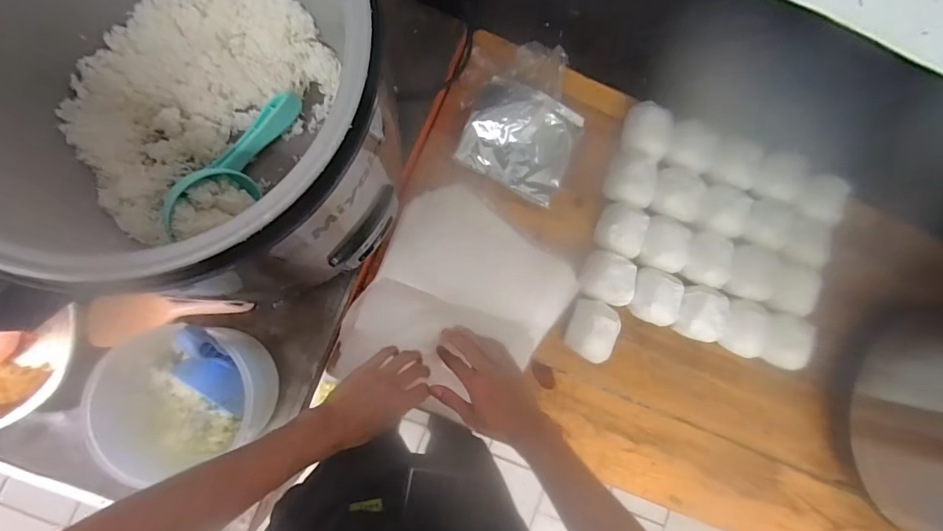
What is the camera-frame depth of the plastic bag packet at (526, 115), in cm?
70.2
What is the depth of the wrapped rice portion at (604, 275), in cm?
68.1
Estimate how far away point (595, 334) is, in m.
0.66
